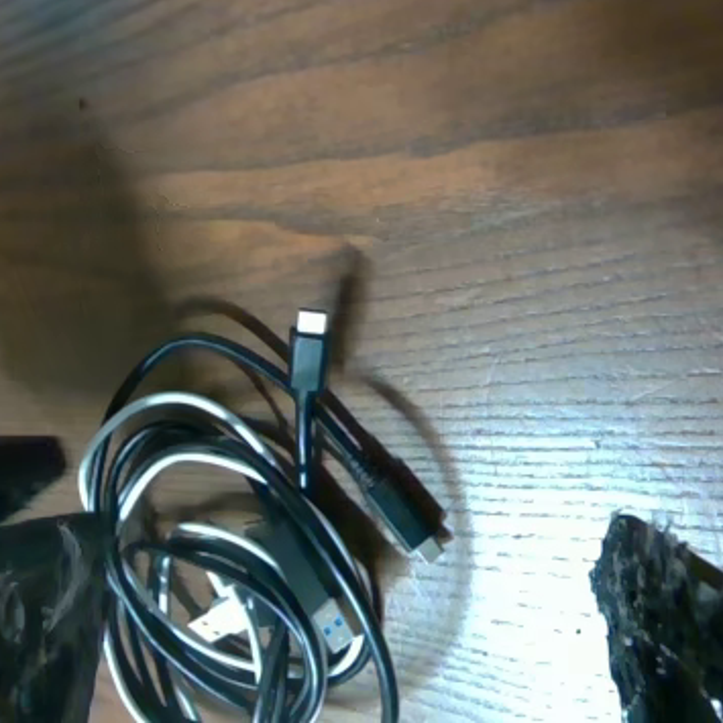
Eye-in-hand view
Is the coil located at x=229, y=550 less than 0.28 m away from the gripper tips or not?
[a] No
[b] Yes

b

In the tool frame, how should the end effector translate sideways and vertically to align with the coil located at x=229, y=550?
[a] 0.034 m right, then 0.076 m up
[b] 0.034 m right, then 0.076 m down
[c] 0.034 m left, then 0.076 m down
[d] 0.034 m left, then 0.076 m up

c

